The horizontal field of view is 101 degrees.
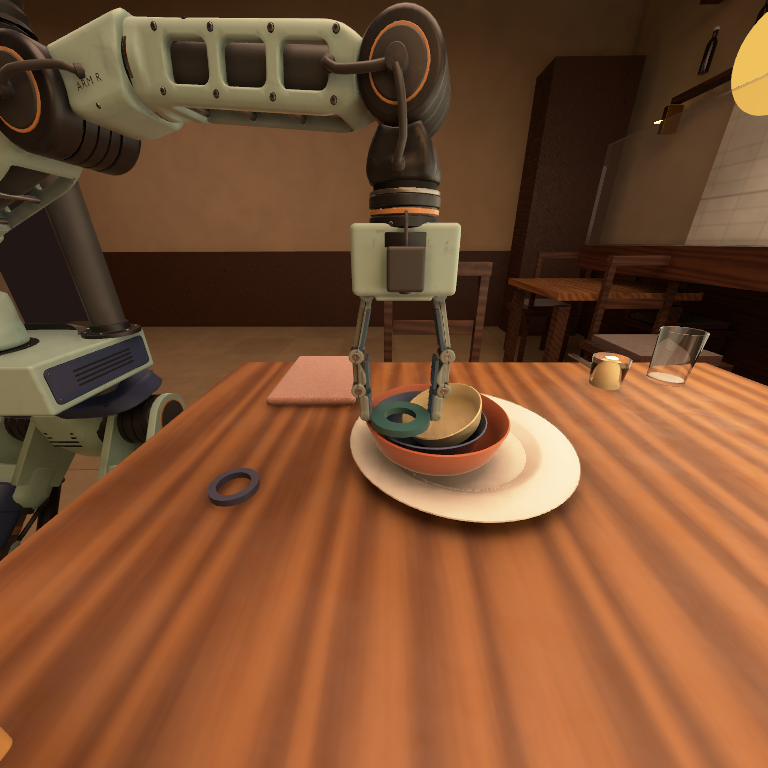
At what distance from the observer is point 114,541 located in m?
0.285

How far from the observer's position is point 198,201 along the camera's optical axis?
369.1 centimetres

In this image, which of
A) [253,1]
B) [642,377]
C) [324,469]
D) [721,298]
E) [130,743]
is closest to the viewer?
[130,743]

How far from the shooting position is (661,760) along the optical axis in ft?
0.536

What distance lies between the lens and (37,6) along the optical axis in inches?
119.20

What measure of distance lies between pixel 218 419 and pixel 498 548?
0.422 metres

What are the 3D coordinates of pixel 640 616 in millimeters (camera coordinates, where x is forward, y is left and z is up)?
(226, -186, -169)

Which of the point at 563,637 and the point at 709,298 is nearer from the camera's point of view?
the point at 563,637

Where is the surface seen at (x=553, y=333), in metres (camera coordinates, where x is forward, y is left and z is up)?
(1.999, -1.086, 0.324)

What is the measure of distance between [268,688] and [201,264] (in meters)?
4.706

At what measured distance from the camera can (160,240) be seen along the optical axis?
3.869 meters

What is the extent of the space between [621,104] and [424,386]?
4179 millimetres

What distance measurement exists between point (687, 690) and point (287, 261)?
435.5cm

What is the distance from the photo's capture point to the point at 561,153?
10.059ft

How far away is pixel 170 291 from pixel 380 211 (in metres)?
4.871

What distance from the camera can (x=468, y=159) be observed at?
3491mm

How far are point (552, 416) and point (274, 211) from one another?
164.18 inches

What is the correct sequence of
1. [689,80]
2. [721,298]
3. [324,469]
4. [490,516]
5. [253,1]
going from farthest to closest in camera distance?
[253,1]
[689,80]
[721,298]
[324,469]
[490,516]

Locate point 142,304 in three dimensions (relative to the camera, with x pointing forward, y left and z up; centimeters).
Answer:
(417.5, 323.1, 106.4)

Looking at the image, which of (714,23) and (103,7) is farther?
(103,7)

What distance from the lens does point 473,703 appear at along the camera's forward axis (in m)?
0.184

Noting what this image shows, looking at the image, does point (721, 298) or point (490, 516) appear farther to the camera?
point (721, 298)

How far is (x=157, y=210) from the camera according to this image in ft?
12.252
